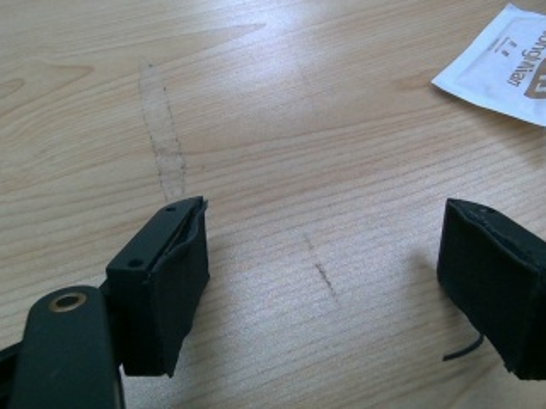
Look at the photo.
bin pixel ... No bin in view
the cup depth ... No cup in this image
